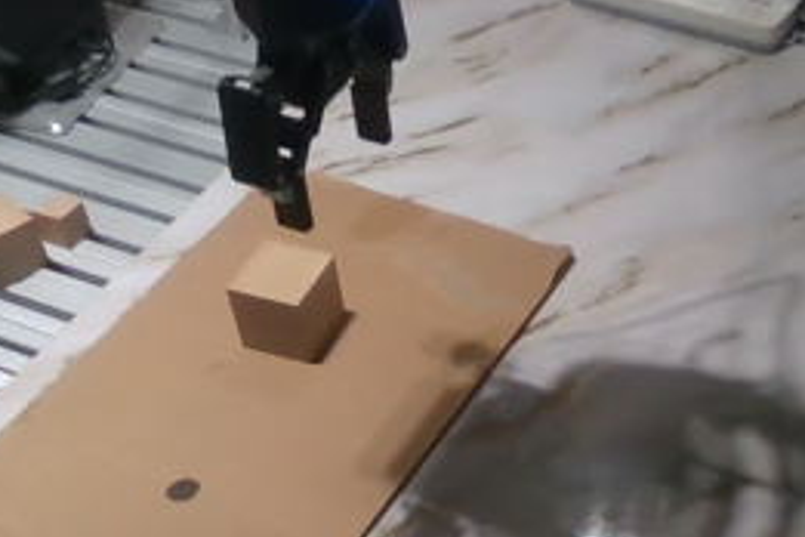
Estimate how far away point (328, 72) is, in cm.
75.8
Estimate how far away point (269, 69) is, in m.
0.739
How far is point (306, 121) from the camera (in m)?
0.761
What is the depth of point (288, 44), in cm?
73.3
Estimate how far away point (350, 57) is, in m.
0.786
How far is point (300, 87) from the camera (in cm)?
75.4
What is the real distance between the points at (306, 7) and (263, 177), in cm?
9.1
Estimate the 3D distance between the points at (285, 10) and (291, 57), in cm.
2.8
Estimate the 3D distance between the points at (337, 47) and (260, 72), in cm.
5.7
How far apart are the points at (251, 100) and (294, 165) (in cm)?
5.3
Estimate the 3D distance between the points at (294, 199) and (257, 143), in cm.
5.5
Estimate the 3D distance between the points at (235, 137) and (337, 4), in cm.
8.7
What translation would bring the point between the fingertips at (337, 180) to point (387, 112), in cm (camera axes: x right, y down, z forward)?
2.8, -4.2, 0.7
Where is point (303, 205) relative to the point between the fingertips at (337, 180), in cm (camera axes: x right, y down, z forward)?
-1.3, 2.3, -4.5
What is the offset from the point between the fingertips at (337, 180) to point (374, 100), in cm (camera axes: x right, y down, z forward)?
2.2, -4.8, 0.2
